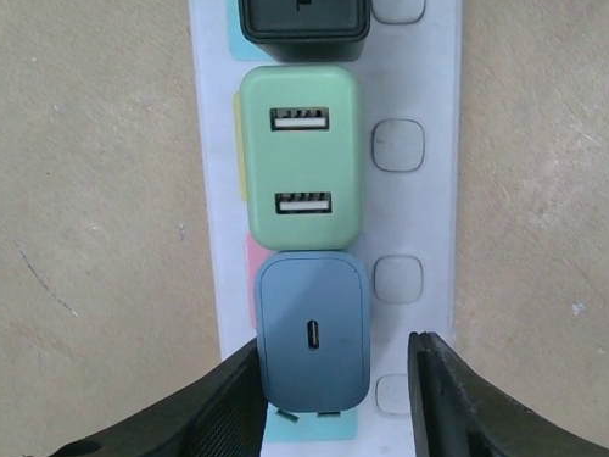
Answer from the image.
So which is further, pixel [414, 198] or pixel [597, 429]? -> pixel [597, 429]
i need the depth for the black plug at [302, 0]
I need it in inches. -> about 4.6 inches
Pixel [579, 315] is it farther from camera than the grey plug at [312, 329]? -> yes
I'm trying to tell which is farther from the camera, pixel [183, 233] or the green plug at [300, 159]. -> pixel [183, 233]
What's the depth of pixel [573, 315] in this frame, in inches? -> about 7.5 inches
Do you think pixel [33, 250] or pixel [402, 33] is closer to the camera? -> pixel [402, 33]
